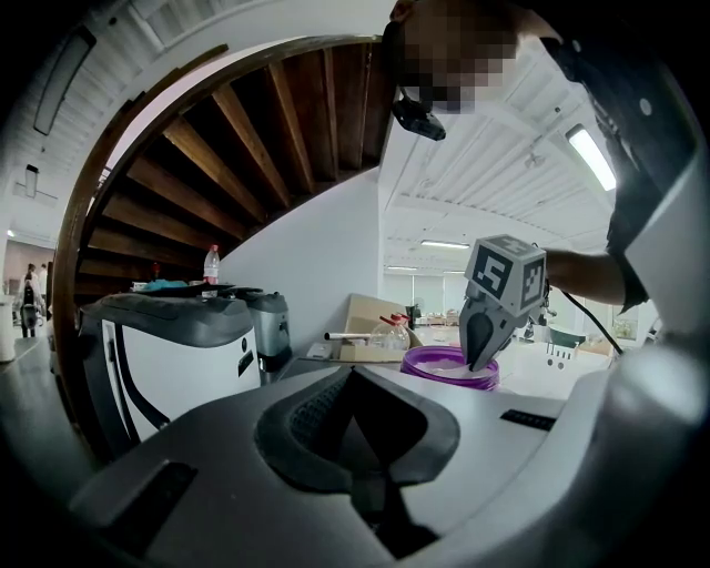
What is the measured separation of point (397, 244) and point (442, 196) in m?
1.967

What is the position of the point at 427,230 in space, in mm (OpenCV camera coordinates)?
(1651, -1145, 3249)

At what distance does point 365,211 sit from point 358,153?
0.546m

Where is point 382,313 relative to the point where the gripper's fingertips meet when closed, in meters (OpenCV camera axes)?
(0.284, 0.204, 1.345)

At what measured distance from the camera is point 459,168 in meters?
1.483

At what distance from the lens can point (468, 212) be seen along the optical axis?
7.429ft

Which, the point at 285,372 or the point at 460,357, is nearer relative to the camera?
the point at 460,357

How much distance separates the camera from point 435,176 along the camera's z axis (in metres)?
1.727

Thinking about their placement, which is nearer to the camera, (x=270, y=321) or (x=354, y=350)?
(x=354, y=350)

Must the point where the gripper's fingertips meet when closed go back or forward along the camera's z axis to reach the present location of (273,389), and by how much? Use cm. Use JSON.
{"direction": "back", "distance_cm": 3.9}

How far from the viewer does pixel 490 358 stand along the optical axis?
183mm

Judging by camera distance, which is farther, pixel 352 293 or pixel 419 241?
pixel 419 241

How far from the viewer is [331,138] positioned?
3.165 feet

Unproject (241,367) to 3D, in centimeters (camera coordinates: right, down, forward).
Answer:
(-35.6, 27.6, 46.4)

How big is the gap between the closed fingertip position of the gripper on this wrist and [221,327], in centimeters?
48.1

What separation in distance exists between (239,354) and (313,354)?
69.8 cm

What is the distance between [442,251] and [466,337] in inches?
179.05

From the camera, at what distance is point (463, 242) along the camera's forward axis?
11.125ft

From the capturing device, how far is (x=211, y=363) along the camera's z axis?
1.114 ft

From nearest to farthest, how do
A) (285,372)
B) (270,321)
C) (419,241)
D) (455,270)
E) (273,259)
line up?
(285,372) < (270,321) < (273,259) < (419,241) < (455,270)

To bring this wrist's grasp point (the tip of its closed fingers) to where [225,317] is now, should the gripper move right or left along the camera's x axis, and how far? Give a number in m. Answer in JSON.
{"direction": "left", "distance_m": 0.375}

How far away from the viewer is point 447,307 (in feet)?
16.643

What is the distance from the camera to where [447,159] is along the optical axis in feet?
4.595

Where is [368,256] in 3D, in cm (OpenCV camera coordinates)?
(18.9, -26.7, 159.3)

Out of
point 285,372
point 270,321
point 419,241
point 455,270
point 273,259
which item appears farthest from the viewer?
point 455,270

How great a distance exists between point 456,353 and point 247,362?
25.57 inches

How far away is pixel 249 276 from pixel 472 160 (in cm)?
263.0
